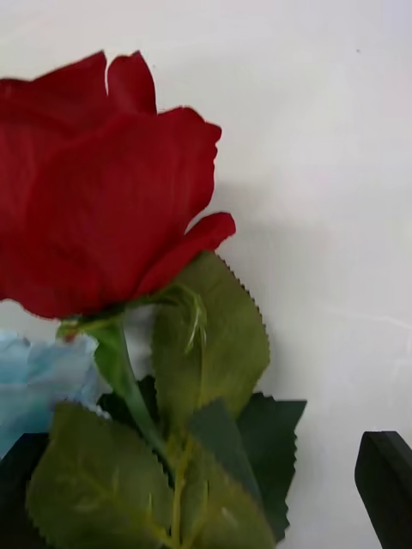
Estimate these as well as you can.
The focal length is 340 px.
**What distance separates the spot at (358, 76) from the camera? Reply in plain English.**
In this image, the depth of the spot at (358, 76) is roughly 0.129 metres.

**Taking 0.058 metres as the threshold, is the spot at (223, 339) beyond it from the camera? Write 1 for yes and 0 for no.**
1

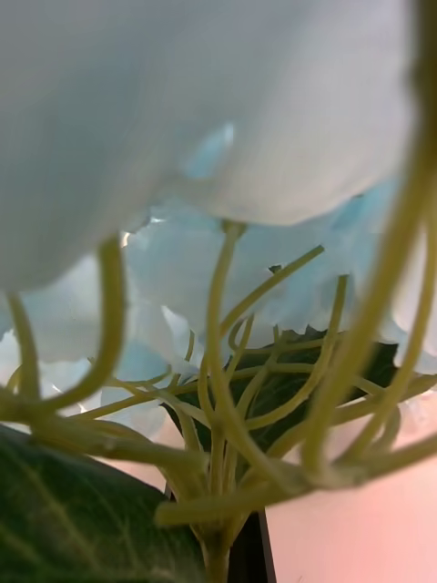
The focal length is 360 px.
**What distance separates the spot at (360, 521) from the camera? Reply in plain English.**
In this image, the depth of the spot at (360, 521) is roughly 0.219 metres.

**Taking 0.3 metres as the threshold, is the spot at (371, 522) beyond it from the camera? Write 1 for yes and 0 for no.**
0

